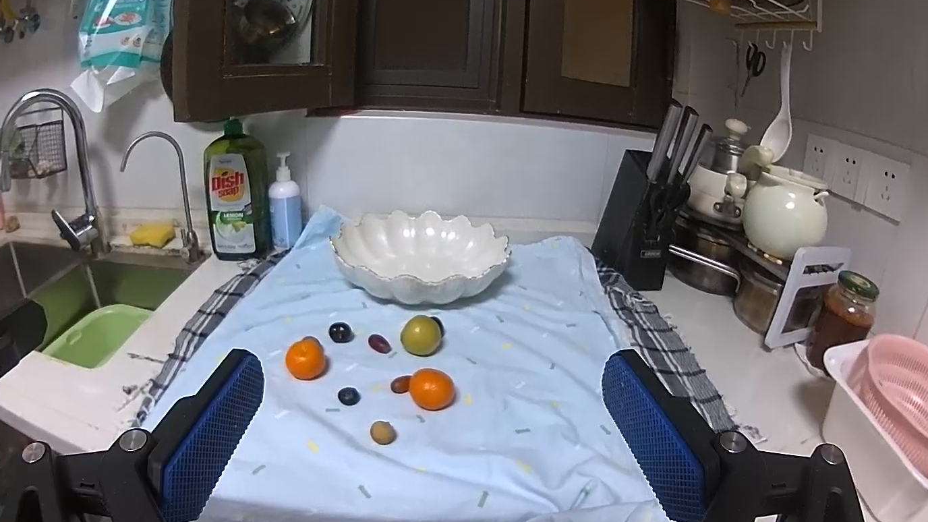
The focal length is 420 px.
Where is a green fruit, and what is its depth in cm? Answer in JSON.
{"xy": [422, 335], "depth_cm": 47.1}
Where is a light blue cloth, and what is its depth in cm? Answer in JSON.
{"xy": [427, 492], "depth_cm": 29.2}
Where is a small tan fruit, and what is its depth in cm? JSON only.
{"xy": [382, 433], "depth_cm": 34.7}
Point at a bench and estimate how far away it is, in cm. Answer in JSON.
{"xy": [758, 391], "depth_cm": 38.6}
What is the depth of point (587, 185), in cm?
79.6
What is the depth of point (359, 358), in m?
0.469
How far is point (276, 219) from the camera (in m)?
0.720
